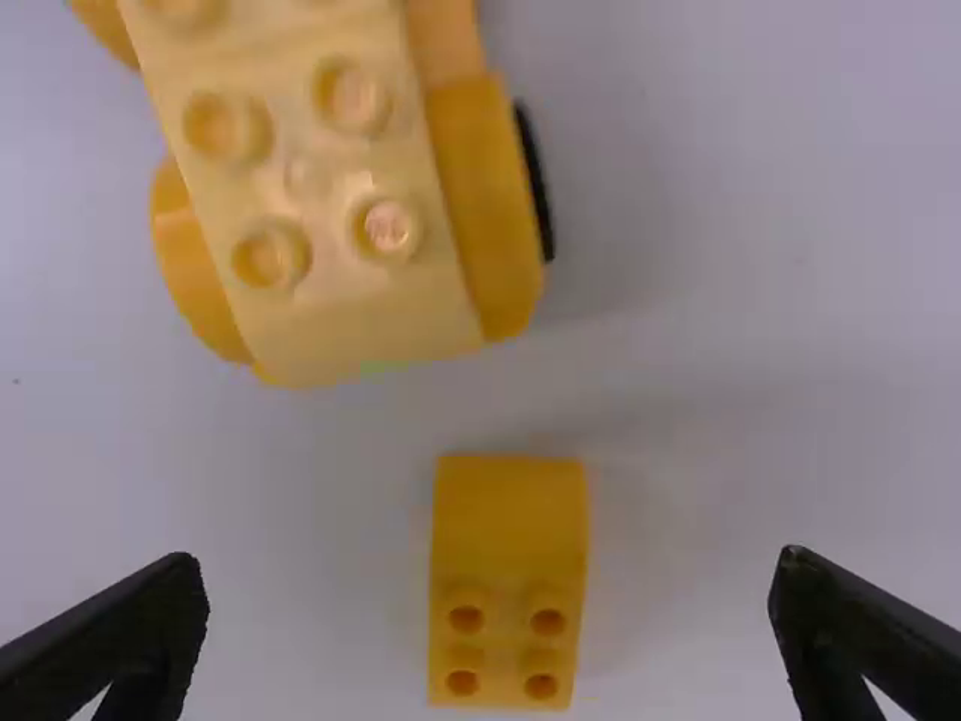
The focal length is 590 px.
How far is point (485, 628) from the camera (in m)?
0.114
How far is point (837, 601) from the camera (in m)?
0.077
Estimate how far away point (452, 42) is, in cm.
8.0
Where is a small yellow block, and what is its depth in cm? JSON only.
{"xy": [511, 579], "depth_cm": 11.0}
